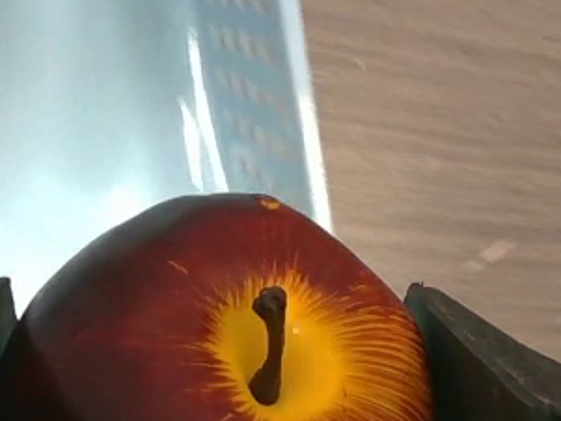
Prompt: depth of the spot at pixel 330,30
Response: 28.2 centimetres

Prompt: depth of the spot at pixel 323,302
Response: 11.3 centimetres

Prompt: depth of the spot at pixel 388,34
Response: 29.0 centimetres

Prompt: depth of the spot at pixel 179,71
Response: 26.7 centimetres

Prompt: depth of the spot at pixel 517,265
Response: 34.6 centimetres

